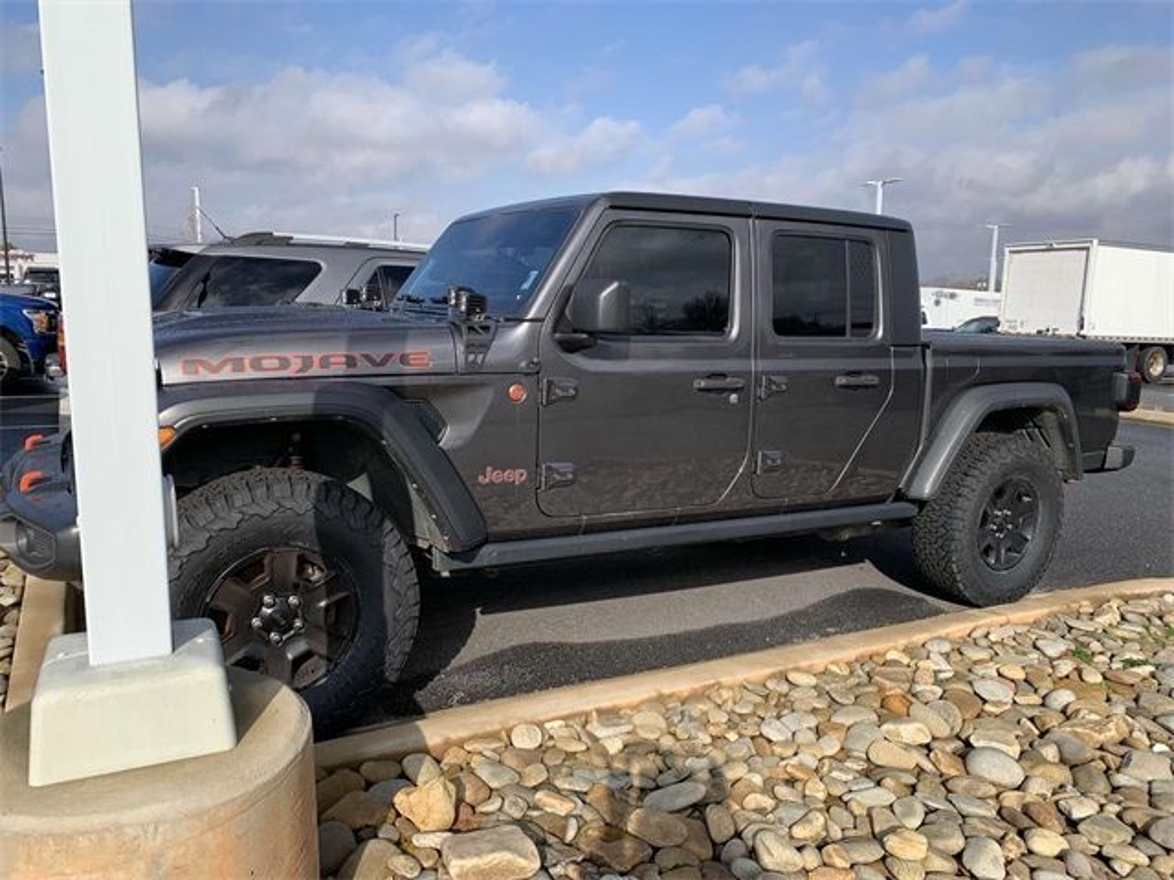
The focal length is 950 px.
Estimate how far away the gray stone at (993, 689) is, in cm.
361.6
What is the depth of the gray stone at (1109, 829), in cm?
270.1
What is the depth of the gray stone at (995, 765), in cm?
301.7
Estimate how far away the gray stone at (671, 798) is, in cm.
280.5
